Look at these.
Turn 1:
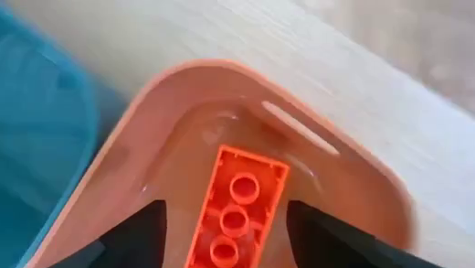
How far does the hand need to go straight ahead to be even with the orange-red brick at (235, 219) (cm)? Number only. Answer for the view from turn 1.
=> 1.3
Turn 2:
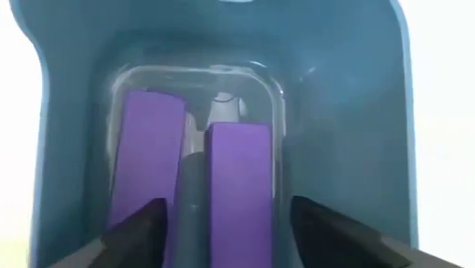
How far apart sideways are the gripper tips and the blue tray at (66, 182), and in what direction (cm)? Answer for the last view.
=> 5.5 left
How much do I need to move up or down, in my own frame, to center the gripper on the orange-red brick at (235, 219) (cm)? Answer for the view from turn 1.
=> 1.1 down
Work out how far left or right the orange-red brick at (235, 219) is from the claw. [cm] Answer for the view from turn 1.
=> 0.4 right
